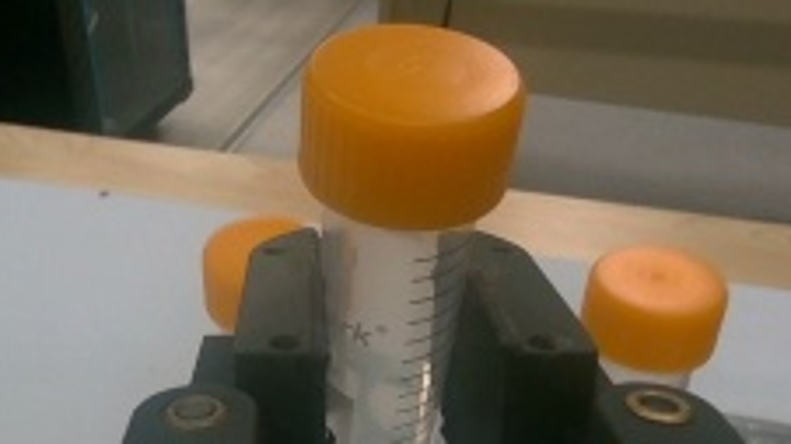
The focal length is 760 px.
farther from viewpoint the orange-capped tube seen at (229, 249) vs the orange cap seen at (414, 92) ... The orange-capped tube.
